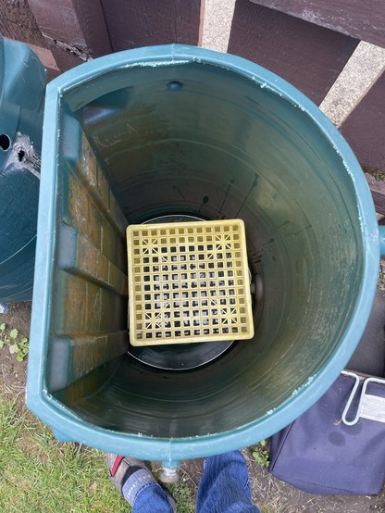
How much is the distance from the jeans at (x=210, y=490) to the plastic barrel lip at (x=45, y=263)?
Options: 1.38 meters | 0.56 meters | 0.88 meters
0.88 meters
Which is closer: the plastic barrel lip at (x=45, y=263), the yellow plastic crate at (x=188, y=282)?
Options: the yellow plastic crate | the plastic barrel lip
the plastic barrel lip
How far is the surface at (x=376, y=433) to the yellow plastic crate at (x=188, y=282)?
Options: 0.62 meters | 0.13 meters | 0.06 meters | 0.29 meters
0.62 meters
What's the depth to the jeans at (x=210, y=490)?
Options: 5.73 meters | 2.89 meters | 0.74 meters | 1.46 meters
1.46 meters
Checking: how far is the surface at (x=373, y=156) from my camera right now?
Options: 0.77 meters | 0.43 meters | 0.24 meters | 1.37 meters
1.37 meters
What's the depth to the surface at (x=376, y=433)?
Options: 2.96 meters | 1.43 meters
1.43 meters
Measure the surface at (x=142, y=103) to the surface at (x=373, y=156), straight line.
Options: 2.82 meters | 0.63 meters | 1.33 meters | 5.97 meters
0.63 meters
